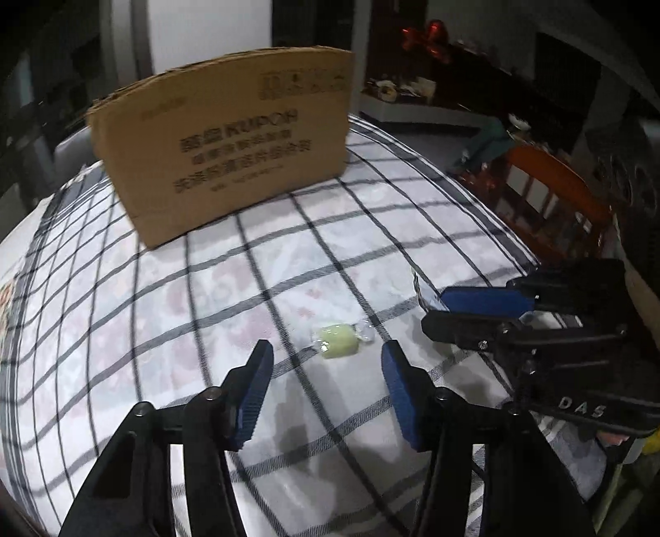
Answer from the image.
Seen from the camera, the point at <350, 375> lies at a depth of 15.3 centimetres.
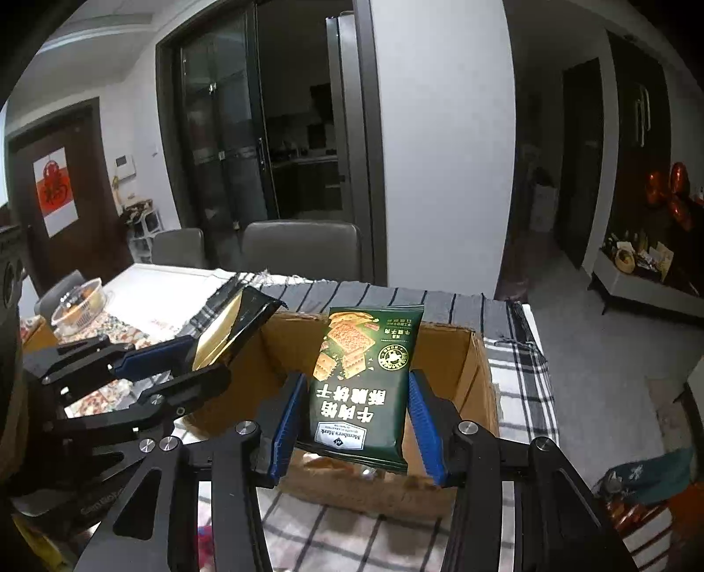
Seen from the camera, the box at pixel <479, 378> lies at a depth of 20.6 centimetres.
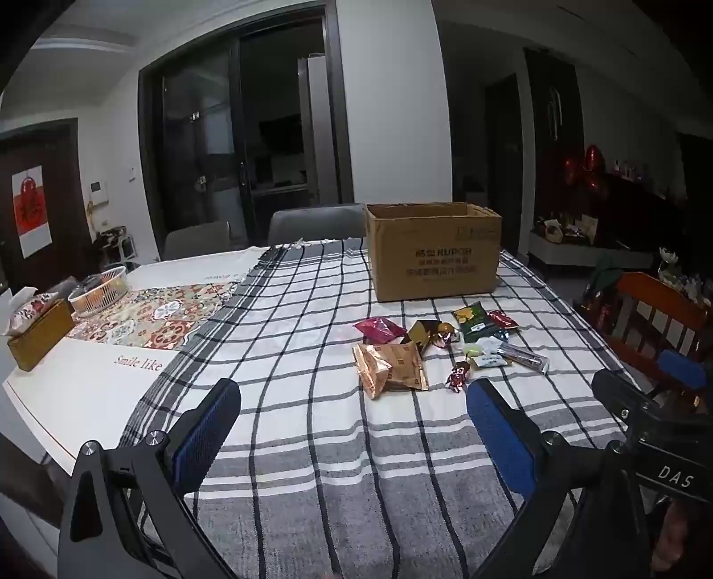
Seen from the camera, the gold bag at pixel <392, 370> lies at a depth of 29.2 centimetres.
